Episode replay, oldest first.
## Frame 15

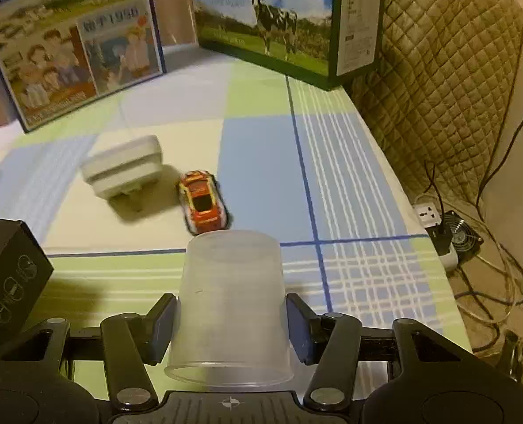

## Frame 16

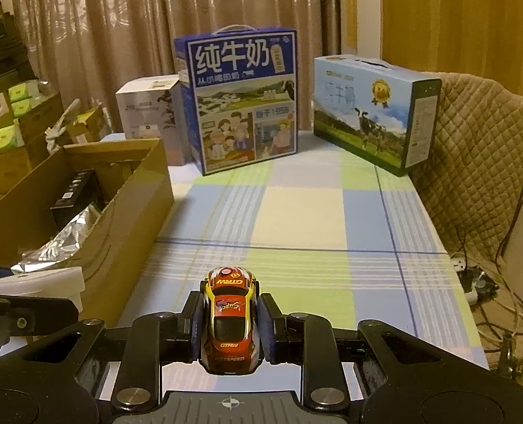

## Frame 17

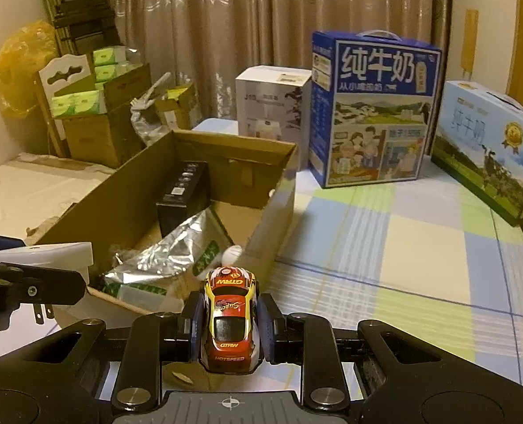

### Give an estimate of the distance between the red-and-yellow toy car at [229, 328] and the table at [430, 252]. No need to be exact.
46 centimetres.

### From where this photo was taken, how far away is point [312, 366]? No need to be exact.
7 centimetres.

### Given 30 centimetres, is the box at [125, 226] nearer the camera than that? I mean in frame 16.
No.

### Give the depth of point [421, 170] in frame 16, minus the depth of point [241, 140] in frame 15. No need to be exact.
46 centimetres.

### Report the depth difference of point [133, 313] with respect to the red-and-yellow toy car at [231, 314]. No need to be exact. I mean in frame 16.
26 centimetres.

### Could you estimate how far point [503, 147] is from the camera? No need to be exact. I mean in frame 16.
73 centimetres.

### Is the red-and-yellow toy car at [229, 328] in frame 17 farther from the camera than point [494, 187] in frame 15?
No.

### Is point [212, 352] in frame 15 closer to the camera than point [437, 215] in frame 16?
Yes.

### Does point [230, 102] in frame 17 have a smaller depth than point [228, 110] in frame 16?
No.

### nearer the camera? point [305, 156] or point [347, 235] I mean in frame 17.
Point [347, 235].

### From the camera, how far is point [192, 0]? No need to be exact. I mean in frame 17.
149 centimetres.

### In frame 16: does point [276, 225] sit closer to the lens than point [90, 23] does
Yes.

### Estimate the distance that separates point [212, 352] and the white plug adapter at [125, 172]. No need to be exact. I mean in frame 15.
16 centimetres.

